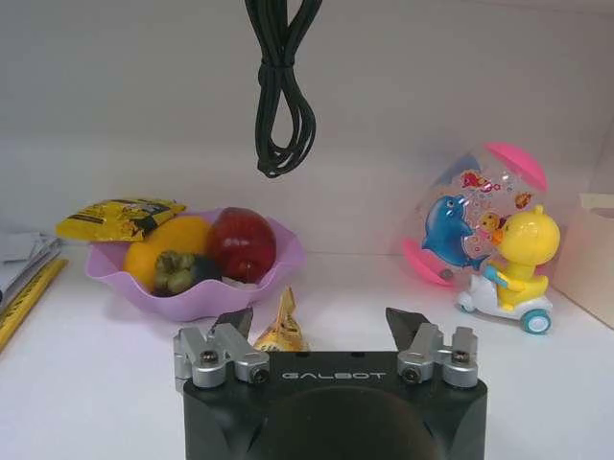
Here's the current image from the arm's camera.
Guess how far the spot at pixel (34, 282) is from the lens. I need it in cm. 38.5 centimeters or so.
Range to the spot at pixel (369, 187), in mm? It's about 503 millimeters away.
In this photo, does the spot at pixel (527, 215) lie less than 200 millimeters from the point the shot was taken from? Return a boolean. false
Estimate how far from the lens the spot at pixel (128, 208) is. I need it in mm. That's 399 millimeters.
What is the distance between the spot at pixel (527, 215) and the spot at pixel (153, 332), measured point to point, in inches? ~14.5 inches
